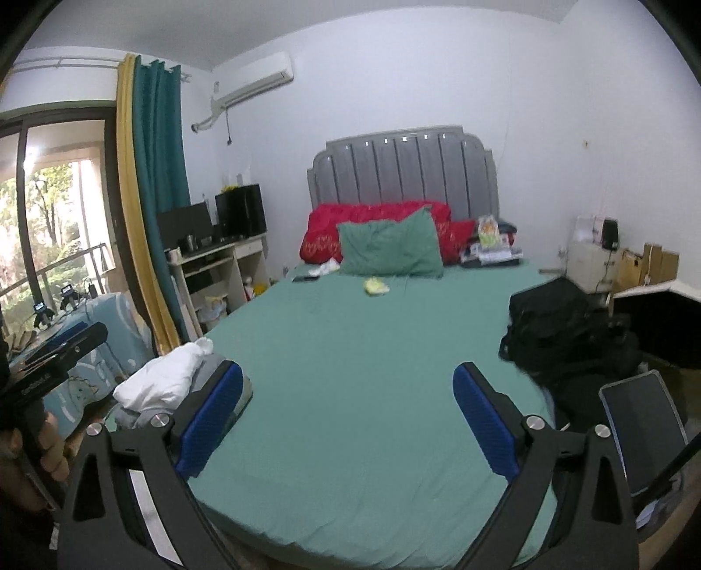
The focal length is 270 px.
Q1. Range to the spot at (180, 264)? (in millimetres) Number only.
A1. 1524

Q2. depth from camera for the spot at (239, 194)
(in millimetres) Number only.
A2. 1909

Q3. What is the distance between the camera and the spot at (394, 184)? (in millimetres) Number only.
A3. 1845

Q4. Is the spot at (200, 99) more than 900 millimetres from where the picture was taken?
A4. yes

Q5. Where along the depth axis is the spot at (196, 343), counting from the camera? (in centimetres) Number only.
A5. 57.0

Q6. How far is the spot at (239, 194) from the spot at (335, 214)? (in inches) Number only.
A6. 32.3

